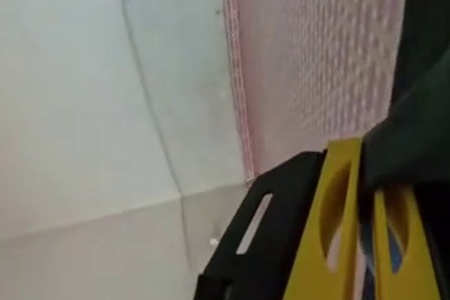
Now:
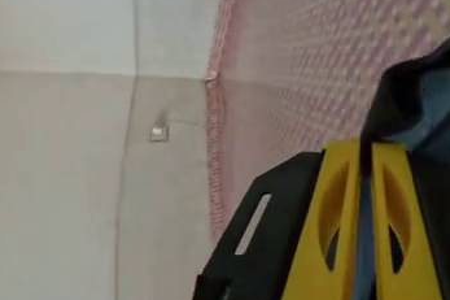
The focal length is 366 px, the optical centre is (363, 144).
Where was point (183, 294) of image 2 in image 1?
out of view
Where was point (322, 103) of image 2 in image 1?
[324, 128]
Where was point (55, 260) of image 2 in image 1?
out of view
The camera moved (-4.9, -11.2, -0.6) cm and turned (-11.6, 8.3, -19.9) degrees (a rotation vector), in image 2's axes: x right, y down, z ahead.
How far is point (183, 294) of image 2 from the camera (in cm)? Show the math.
Same point in image 1: out of view, so can't triangulate
Depth ~ 140.8 cm
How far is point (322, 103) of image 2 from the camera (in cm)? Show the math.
Same point in image 1: (324, 128)
Lens distortion: small
Without the rotation = (324, 128) rotated by (11.6, -8.3, 19.9) degrees = (289, 29)
Shift in y = 29 - 103 = -74 px
Pixels from centre = 29 - 144 = -115 px
Depth = (focal length * move down - pixels from centre * move ahead) / shift = (366 * (-11.2) - (-115) * (-0.6)) / (-74) = (-4099.2 - 69) / (-74) = -4168.2 / (-74) = 56.3 cm
